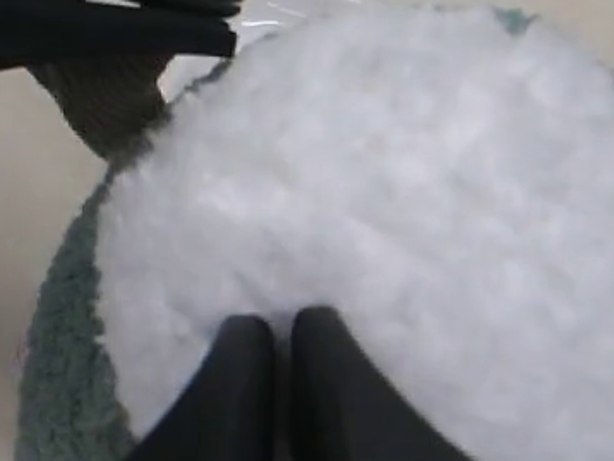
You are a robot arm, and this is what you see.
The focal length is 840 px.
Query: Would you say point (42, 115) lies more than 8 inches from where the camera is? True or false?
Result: True
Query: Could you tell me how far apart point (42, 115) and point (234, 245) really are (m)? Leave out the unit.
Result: 0.25
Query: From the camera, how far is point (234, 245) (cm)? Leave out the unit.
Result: 12
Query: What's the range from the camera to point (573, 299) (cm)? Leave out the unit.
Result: 12
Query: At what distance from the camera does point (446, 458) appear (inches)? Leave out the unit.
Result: 3
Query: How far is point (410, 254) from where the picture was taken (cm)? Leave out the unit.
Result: 12
